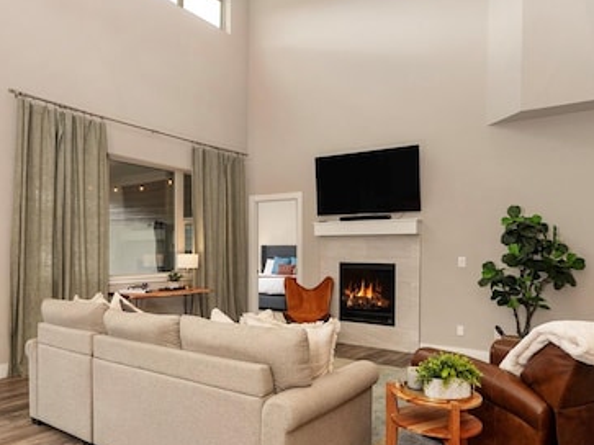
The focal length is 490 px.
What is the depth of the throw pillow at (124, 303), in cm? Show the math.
Edges: (109, 298), (142, 310)
Physical size ≈ 25.9 cm
Size in the image = sqrt((142 - 109)^2 + (310 - 298)^2) = 35 px
Distance = focal length * physical size / size in the image = 490 * 25.9 / 35 = 362.6 cm
